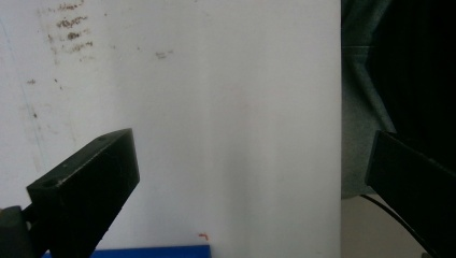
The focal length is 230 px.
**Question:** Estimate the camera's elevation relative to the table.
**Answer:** approximately 8.7 inches

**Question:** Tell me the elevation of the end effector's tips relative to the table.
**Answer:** approximately 4.4 inches

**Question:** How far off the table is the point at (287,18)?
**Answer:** approximately 0.0 inches

